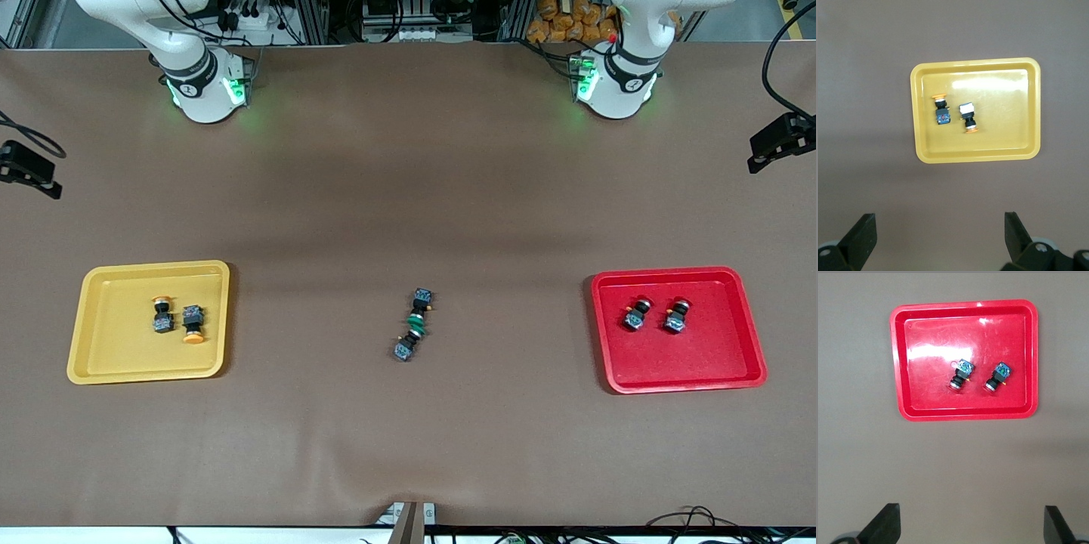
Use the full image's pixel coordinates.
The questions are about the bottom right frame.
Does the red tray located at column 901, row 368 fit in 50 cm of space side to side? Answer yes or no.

yes

